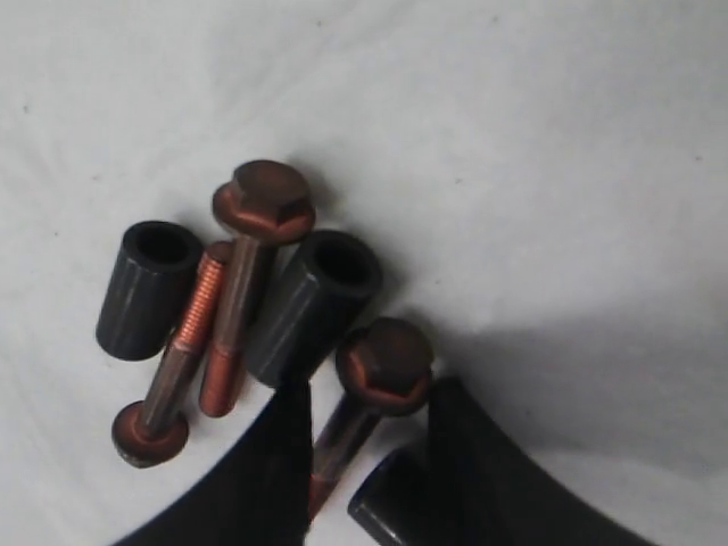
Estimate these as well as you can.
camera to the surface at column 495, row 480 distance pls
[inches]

3.1

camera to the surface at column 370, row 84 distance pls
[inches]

3.9

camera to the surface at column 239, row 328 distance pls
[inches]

4.9

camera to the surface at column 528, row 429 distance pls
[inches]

4.4

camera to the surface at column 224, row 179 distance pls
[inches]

4.8

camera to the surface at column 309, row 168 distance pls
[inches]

4.4

